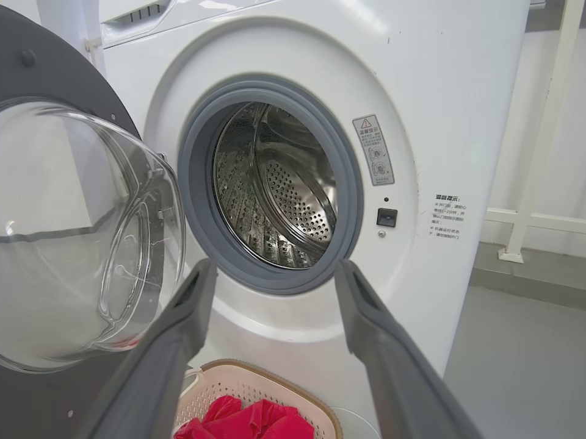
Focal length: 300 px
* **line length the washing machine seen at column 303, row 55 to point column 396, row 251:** 10.2 inches.
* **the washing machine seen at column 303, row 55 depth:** 13.8 inches.
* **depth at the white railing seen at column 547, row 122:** 34.0 inches.
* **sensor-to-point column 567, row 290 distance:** 36.9 inches.
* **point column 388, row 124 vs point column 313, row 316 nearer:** Point column 388, row 124.
